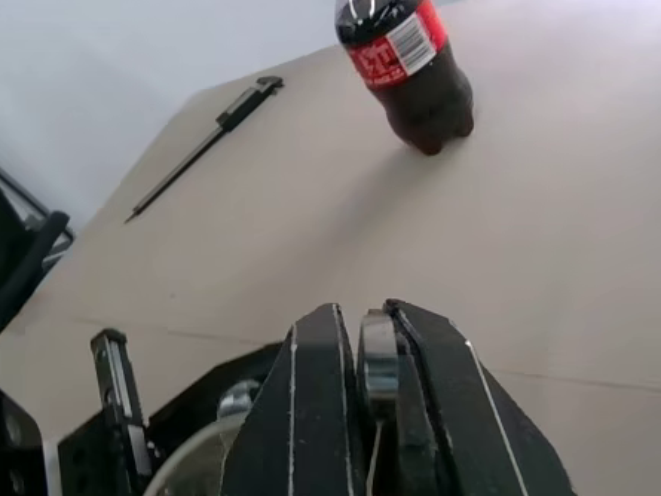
The depth at pixel (415, 134) is 15.8 inches.
Of pixel (437, 61) and pixel (277, 95), the shallower in depth is pixel (437, 61).
From the lens, pixel (248, 113) is about 26.2 inches away.
The z-distance from the camera to pixel (213, 119) is 28.4 inches.
A string stretched from pixel (213, 119) to pixel (131, 173) would measure 5.5 inches.
The Euclidean distance from pixel (277, 95) to pixel (248, 113) measures 1.5 inches.
